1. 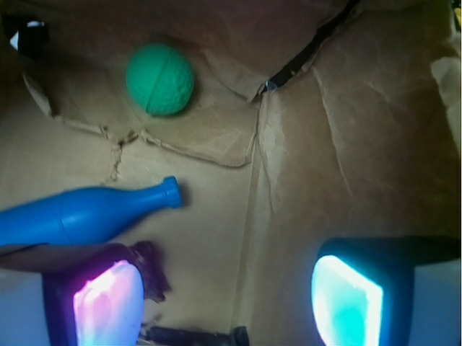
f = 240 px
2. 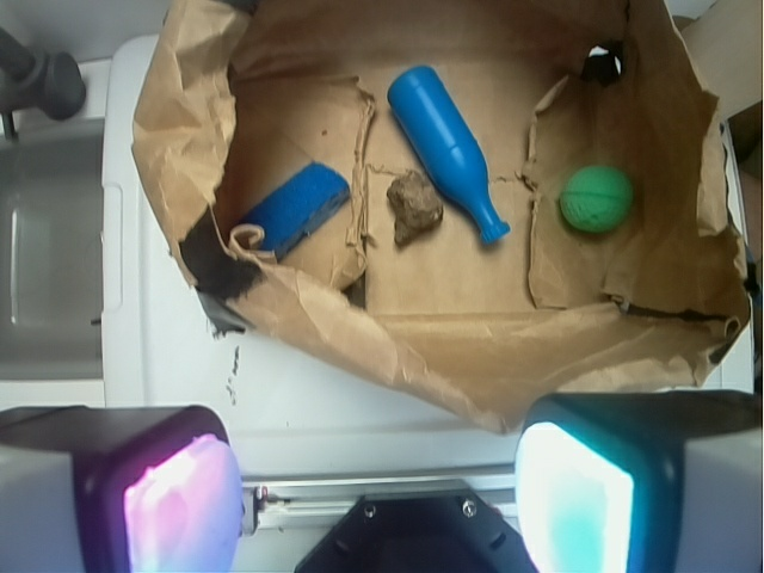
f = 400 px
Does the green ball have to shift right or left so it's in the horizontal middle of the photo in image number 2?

Left.

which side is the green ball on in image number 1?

Left.

